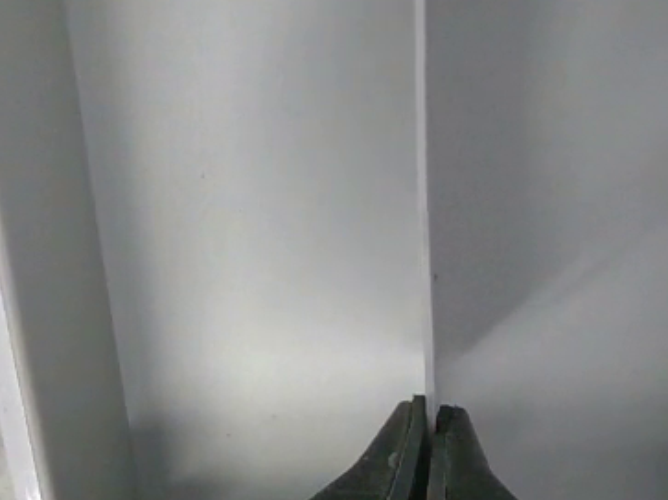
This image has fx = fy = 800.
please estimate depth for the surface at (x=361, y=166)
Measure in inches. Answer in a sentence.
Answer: Seen from the camera, the surface at (x=361, y=166) lies at a depth of 6.6 in.
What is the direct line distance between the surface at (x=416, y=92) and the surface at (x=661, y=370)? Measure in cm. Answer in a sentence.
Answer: As the crow flies, the surface at (x=416, y=92) to the surface at (x=661, y=370) is 8.6 cm.
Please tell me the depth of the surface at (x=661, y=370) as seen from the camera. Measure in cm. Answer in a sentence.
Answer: In camera coordinates, the surface at (x=661, y=370) has a depth of 17.7 cm.
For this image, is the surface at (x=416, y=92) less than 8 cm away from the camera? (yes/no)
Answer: no
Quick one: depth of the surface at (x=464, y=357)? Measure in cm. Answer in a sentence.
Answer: From where the picture was taken, the surface at (x=464, y=357) is about 18.1 cm away.
